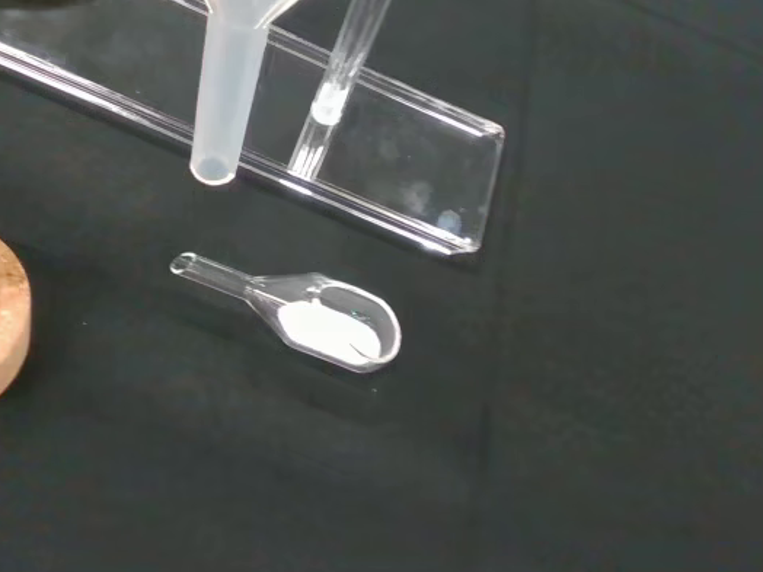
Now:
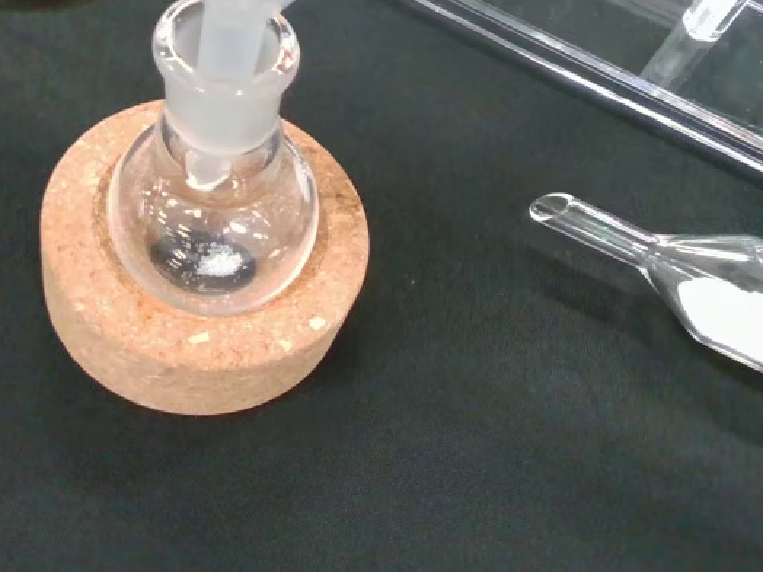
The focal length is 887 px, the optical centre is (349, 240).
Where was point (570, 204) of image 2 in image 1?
[194, 260]
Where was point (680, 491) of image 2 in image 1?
[263, 445]
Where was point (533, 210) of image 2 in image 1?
[172, 266]
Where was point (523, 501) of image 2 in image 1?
[149, 462]
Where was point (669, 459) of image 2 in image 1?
[258, 425]
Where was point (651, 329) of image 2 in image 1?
[260, 340]
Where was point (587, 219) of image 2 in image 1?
[208, 269]
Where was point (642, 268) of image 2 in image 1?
[247, 300]
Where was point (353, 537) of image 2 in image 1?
[24, 496]
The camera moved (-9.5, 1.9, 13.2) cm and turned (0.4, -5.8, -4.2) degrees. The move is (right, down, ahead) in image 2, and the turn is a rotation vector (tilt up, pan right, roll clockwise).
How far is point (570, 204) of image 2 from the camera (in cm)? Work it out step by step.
Match in image 1: (194, 260)
Lens distortion: small
Without the rotation = (194, 260) rotated by (-0.4, 5.8, 4.2) degrees = (284, 258)
Shift in x = 284 - 570 = -286 px
Pixels from centre = 284 - 349 = -65 px
Depth = (focal length * move right - pixels from centre * move ahead) / shift = (887 * (-9.5) - (-65) * 13.2) / (-286) = (-8426.5 - (-858)) / (-286) = -7568.5 / (-286) = 26.5 cm
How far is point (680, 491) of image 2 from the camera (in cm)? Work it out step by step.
Match in image 1: (263, 445)
Lens distortion: small
Without the rotation = (263, 445) rotated by (-0.4, 5.8, 4.2) degrees = (338, 447)
Shift in x = 338 - 680 = -342 px
Pixels from centre = 338 - 349 = -11 px
Depth = (focal length * move right - pixels from centre * move ahead) / shift = (887 * (-9.5) - (-11) * 13.2) / (-342) = (-8426.5 - (-145.2)) / (-342) = -8281.3 / (-342) = 24.2 cm
